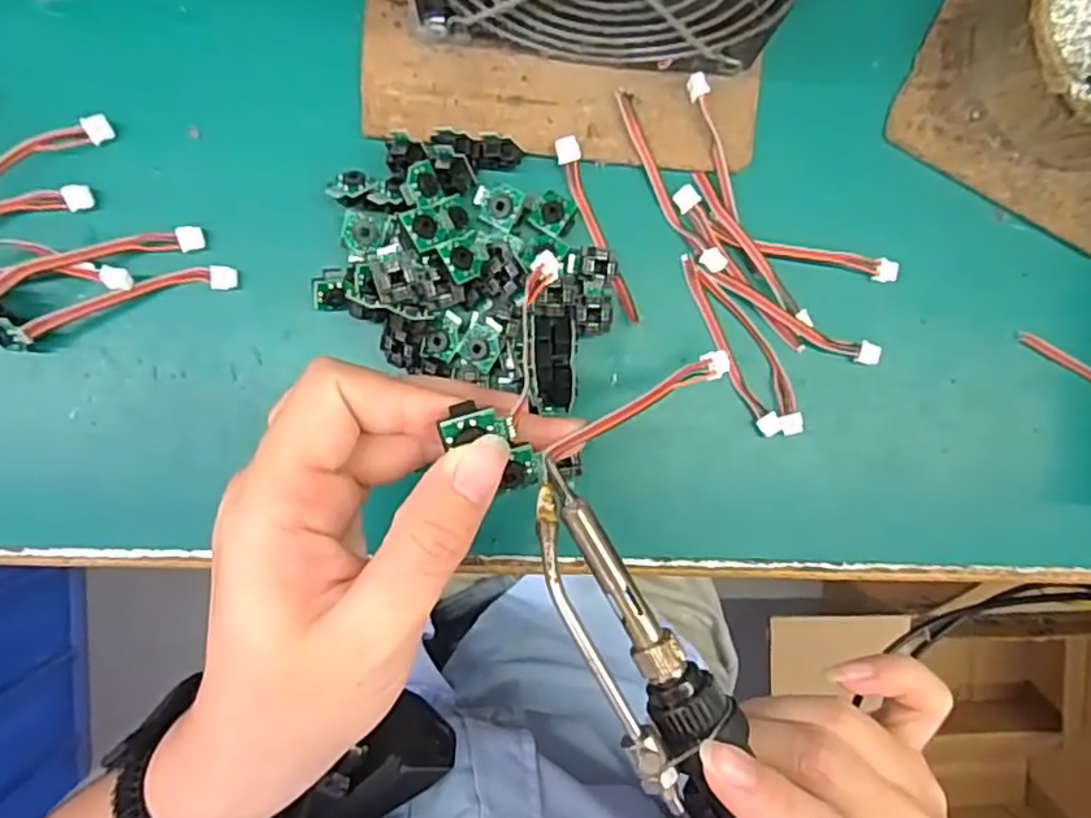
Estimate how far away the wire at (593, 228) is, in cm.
27.0
